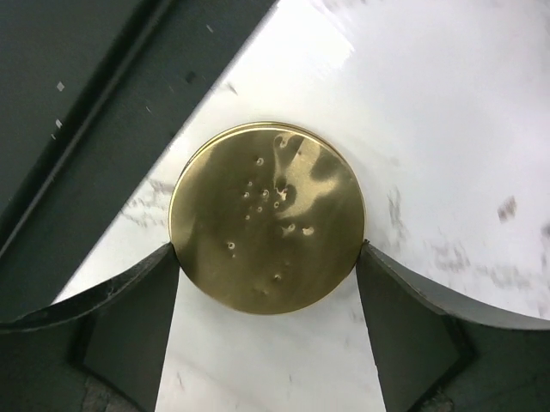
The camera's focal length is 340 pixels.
The round gold lid measures 7.9 cm across.
The round gold lid has a depth from the camera of 13.7 cm.
